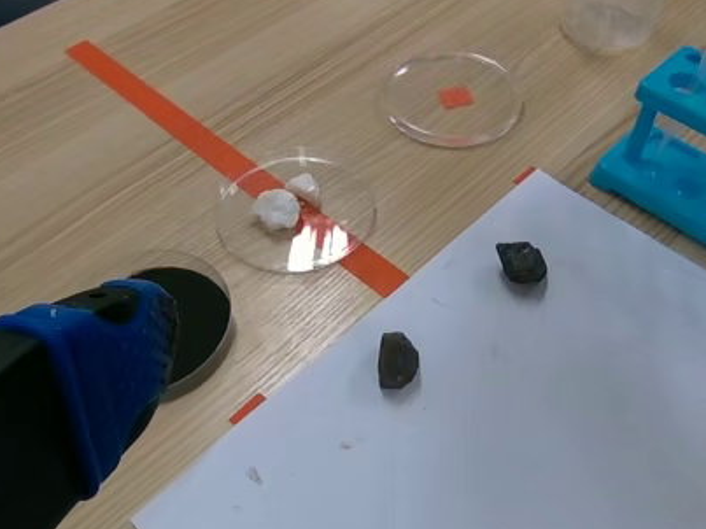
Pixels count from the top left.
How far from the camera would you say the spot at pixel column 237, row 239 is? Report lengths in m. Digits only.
0.395

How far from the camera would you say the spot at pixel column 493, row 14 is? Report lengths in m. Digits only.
0.529

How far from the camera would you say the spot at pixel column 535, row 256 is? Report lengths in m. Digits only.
0.357

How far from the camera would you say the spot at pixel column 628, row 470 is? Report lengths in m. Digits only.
0.302

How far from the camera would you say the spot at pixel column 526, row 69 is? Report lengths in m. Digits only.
0.487

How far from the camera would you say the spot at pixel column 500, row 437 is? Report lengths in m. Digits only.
0.314

